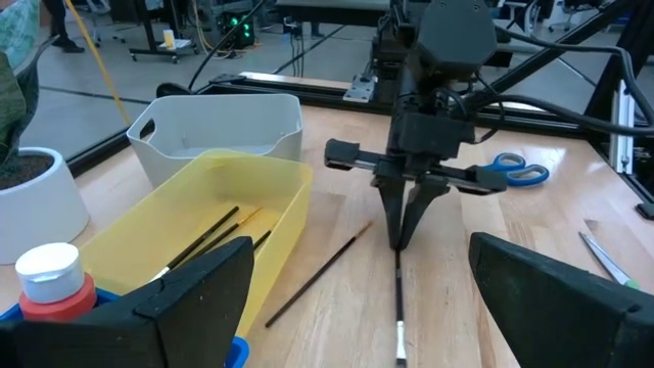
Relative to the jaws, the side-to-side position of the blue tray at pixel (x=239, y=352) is 6 centimetres to the left.
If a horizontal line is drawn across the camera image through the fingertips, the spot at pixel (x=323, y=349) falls below it.
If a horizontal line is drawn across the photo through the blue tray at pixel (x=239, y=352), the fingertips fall above it.
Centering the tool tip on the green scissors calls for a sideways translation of 26 centimetres to the right.
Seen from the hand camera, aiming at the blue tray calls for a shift down.
